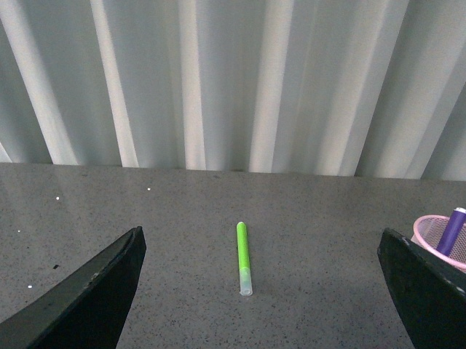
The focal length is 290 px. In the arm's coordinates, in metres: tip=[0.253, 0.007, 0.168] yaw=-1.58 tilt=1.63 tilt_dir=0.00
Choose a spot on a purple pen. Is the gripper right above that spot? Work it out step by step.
Purple pen: pixel (456, 221)
Going straight down, the gripper lands: below the picture
Offset right in the picture ≈ 0.294 m
Offset up in the picture ≈ 0.237 m
Picture right, in the arm's axes = (cos(yaw), sin(yaw)) = (cos(-1.58), sin(-1.58)) = (-0.009, -1.000)
Picture up, in the arm's axes = (-sin(yaw), cos(yaw)) = (1.000, -0.009)
Move = offset right · picture right + offset up · picture up = 0.294 · (-0.009, -1.000) + 0.237 · (1.000, -0.009) = (0.234, -0.296) m
New position = tip + move = (0.253, 0.007) + (0.234, -0.296) = (0.487, -0.289) m
Length of the move = √(0.234² + (-0.296)²) = 0.377 m
Lined up (within 0.02 m)? 0.377 ≥ 0.02, so no
